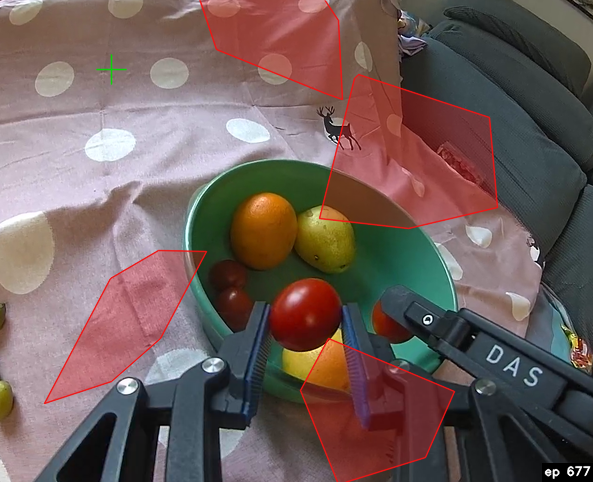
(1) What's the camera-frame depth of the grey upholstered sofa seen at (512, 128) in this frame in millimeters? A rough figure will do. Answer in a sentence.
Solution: From the lens, the grey upholstered sofa seen at (512, 128) is about 534 millimetres away.
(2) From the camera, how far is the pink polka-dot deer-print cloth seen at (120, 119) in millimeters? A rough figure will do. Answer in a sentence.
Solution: As far as I can tell, the pink polka-dot deer-print cloth seen at (120, 119) is 315 millimetres from the camera.
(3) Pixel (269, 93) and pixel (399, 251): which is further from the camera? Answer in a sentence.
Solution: Ranking pixel (269, 93) and pixel (399, 251) by depth, the farther comes out as pixel (269, 93).
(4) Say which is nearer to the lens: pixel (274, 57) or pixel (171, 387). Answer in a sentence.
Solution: Comparing how far pixel (274, 57) and pixel (171, 387) are from the camera, the nearer is pixel (171, 387).
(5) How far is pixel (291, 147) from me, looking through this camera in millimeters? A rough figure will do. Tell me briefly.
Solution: The z-distance from the camera to pixel (291, 147) is 413 millimetres.
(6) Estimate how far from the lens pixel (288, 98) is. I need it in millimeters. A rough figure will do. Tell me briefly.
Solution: The camera sees pixel (288, 98) at a depth of 490 millimetres.
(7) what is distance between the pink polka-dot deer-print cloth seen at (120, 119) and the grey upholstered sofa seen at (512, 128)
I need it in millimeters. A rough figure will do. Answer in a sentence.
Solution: As the crow flies, the pink polka-dot deer-print cloth seen at (120, 119) to the grey upholstered sofa seen at (512, 128) is 813 millimetres.
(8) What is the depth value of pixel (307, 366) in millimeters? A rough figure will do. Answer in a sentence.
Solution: The estimated depth of pixel (307, 366) from the camera is 162 millimetres.
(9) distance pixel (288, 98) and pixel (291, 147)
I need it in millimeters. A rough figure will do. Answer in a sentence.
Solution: Pixel (291, 147) lies at a distance from pixel (288, 98) of about 147 millimetres.
